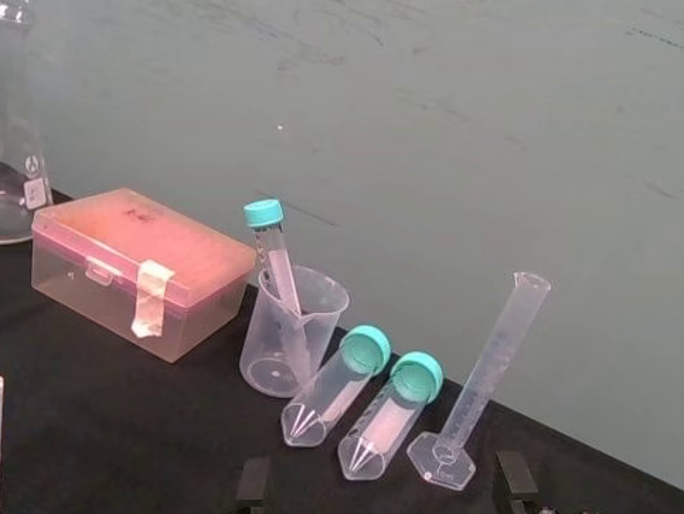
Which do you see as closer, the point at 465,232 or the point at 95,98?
the point at 465,232

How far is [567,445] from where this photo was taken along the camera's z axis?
0.38 meters

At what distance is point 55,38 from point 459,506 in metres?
0.78

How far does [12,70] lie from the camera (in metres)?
0.35

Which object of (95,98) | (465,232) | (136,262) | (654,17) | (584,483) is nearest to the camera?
(136,262)

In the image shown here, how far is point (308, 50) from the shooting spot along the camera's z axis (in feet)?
2.05

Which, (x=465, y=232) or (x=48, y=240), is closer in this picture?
(x=48, y=240)

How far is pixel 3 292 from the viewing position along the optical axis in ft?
1.11

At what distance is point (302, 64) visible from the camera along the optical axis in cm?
63.1

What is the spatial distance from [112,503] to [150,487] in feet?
0.06

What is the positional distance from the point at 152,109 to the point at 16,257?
0.40m

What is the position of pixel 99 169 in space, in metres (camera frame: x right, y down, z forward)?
(-0.342, -0.124, 0.792)

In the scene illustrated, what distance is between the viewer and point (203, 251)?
35.0 centimetres

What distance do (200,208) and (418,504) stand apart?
0.54 meters

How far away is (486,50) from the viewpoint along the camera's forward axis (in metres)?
0.55

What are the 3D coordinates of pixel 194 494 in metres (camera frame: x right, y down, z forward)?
(-0.069, 0.111, 0.256)

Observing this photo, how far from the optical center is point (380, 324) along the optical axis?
0.68 metres

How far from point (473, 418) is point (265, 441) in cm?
11.2

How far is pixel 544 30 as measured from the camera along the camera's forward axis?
20.92 inches

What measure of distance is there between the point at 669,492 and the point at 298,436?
27.4 centimetres

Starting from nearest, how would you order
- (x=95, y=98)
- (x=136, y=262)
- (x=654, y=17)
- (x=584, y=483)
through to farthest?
(x=136, y=262), (x=584, y=483), (x=654, y=17), (x=95, y=98)

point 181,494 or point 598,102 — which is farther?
point 598,102

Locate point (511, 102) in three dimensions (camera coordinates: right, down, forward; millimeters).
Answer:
(170, -154, 558)
